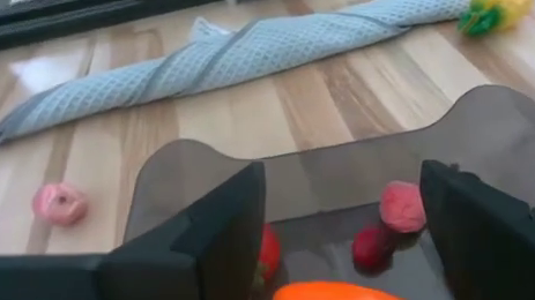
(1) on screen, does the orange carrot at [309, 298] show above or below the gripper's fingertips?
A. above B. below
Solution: B
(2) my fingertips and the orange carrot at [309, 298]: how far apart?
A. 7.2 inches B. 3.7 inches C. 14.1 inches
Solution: B
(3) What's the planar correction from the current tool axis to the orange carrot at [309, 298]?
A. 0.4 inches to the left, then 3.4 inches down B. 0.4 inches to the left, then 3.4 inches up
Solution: A
